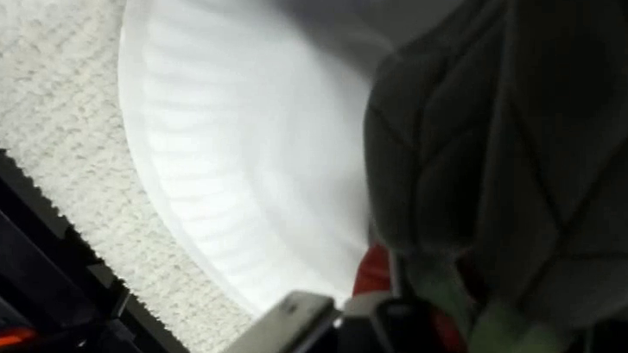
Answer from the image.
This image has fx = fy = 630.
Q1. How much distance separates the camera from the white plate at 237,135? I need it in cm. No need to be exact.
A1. 20 centimetres, roughly.

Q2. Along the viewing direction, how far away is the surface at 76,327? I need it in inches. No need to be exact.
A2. The camera is 15 inches from the surface at 76,327.

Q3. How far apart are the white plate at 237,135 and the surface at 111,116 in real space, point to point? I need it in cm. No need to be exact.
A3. 4 centimetres

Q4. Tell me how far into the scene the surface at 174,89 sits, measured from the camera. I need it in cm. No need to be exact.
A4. I'd estimate 19 centimetres.

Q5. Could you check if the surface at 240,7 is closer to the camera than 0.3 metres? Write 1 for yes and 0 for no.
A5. 1

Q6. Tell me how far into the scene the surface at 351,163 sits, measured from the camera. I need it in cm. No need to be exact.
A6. The camera is 20 centimetres from the surface at 351,163.

